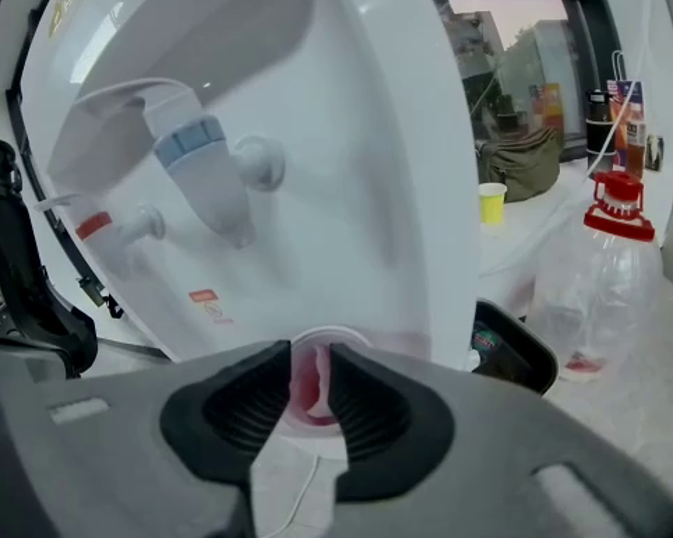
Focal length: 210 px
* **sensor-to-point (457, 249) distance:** 0.081 m
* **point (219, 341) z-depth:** 0.194 m
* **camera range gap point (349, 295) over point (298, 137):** 0.053 m
